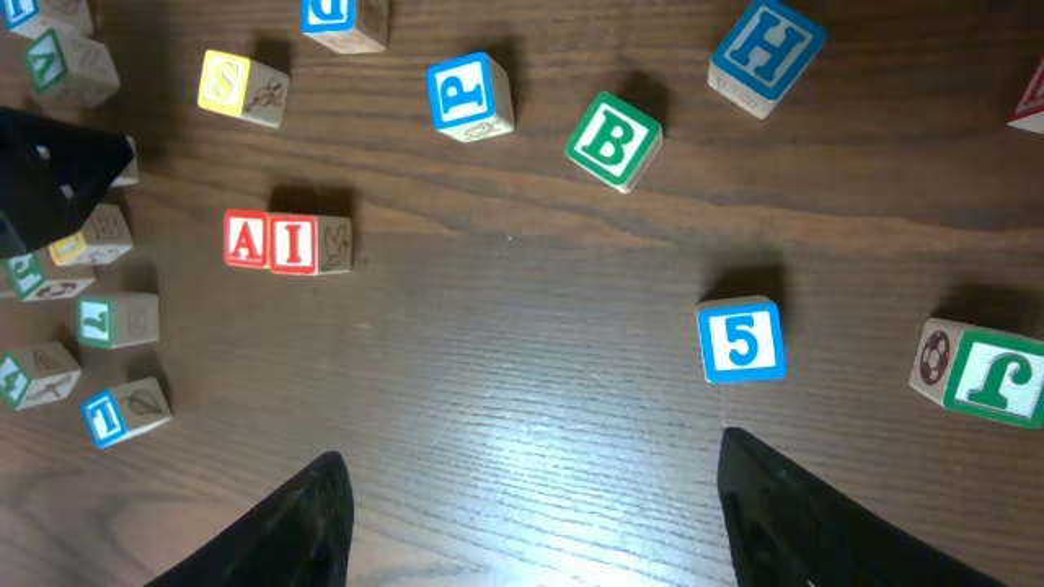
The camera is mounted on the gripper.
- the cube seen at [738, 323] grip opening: 31mm.
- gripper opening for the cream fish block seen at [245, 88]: 29mm.
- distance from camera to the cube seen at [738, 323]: 208mm.
